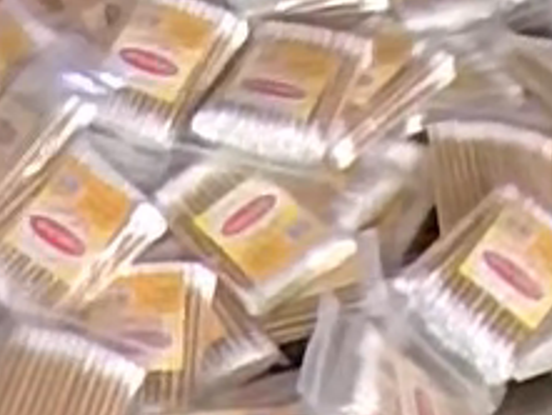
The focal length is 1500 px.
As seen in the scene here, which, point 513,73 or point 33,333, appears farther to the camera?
point 513,73

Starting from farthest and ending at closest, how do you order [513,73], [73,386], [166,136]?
[513,73]
[166,136]
[73,386]

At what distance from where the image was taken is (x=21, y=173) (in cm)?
62.1

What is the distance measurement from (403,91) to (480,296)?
4.66 inches

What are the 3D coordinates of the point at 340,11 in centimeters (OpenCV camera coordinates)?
(3.0, -9.1, 70.5)

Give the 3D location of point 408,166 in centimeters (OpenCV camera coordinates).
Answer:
(5.9, -1.8, 68.9)

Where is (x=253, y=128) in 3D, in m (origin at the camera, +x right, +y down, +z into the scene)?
(-0.010, -0.033, 0.639)

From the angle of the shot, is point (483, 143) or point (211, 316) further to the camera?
point (483, 143)

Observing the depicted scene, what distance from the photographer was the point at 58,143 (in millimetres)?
630

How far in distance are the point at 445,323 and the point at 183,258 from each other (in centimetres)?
11.1

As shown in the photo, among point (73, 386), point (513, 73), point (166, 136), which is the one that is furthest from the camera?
point (513, 73)

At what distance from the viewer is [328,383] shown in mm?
557

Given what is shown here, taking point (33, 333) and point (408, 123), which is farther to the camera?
point (408, 123)

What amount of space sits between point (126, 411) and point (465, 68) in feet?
0.79

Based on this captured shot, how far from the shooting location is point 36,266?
1.970 ft

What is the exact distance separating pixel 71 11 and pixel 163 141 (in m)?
0.12

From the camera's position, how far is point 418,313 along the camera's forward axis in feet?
2.00

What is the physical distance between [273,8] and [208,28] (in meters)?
0.04

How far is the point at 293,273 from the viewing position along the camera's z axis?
0.62 m

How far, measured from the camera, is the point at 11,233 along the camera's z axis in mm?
610

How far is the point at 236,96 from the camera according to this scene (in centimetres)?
64.8

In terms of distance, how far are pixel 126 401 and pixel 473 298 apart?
145 mm

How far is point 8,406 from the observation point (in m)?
0.59
